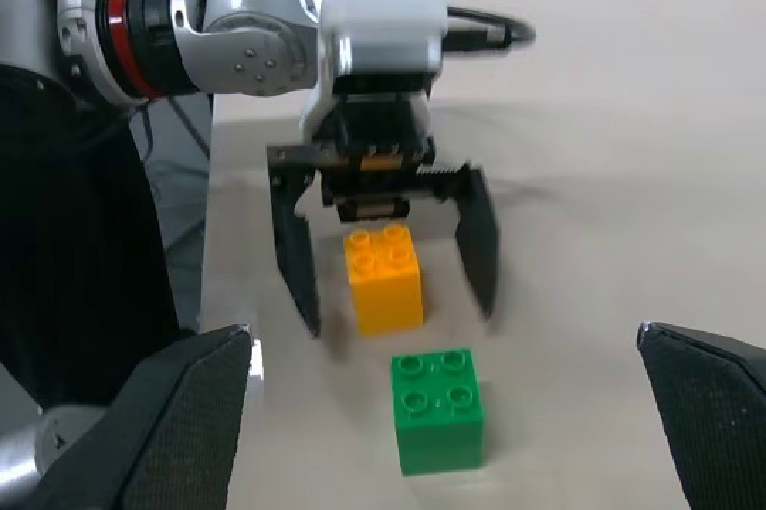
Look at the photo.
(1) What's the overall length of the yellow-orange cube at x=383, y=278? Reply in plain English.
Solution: That's around 4.7 cm.
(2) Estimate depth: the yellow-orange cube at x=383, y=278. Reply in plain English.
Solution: 23.4 cm or so.
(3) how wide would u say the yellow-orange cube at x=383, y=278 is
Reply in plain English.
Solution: Around 3.0 cm across.
